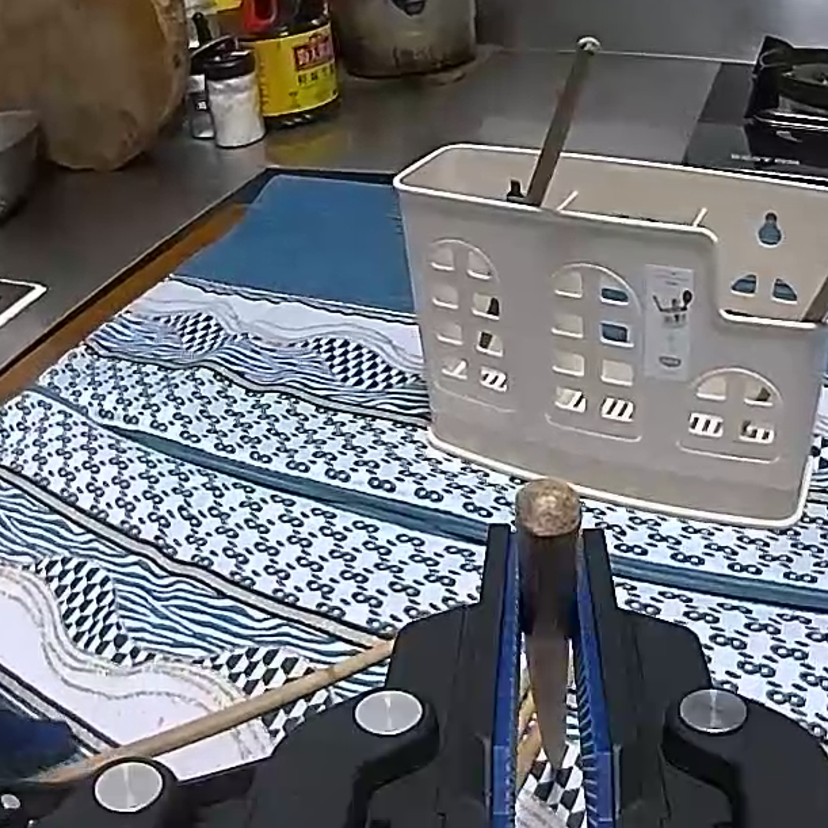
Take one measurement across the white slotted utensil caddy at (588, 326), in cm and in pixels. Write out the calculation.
Actual span ≈ 18.7 cm
Opposite edges: (414, 301), (827, 361)
Span in pixels = √((827 − 414)² + (361 − 301)²) = 417 px
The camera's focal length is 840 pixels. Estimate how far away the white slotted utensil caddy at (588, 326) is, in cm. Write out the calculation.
Depth = focal length × actual span ÷ span in pixels = 840 × 18.7 ÷ 417 = 37.7 cm
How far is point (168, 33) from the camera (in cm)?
80.2
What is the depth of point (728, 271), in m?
0.368
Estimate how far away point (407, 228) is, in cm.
36.7
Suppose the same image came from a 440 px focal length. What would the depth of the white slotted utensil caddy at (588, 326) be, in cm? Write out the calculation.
Depth = focal length × actual span ÷ span in pixels = 440 × 18.7 ÷ 417 = 19.7 cm
